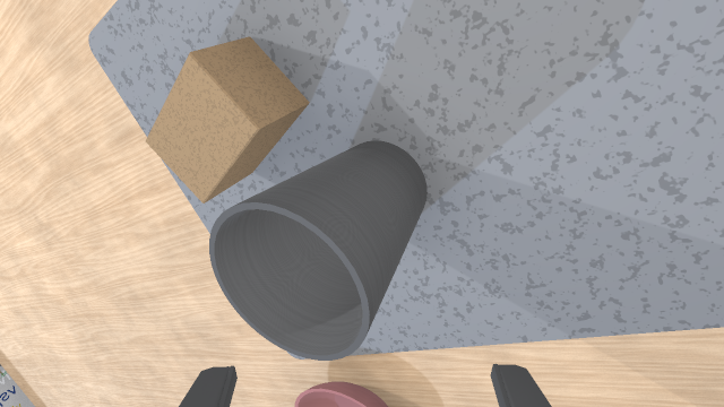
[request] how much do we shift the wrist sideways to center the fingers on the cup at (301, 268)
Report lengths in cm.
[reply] left 3.2
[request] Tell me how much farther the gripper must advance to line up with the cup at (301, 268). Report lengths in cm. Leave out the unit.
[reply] 9.9
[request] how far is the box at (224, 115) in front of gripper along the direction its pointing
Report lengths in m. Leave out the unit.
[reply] 0.134
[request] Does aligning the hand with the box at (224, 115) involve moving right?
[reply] no
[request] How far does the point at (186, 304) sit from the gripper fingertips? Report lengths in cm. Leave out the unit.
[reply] 35.4
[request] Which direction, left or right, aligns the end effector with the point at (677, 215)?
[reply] right
